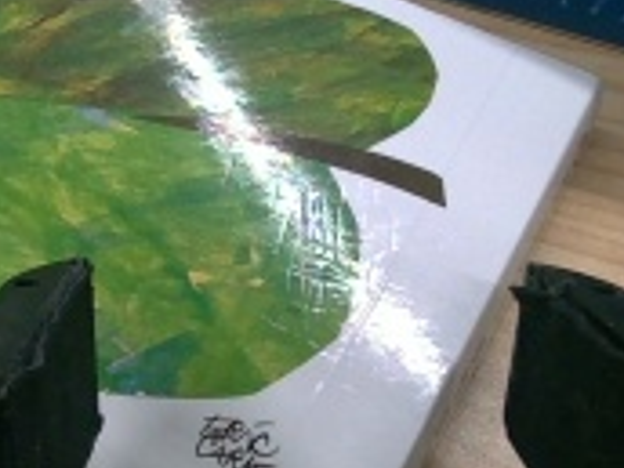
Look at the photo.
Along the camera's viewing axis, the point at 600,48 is 17.6 cm out.
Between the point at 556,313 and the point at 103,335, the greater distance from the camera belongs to the point at 103,335.
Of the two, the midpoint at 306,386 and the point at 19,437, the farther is the midpoint at 306,386.
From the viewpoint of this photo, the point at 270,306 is 11.0 cm away.
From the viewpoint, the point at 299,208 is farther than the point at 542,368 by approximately 3.1 cm.
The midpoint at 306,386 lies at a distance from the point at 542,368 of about 3.0 cm.
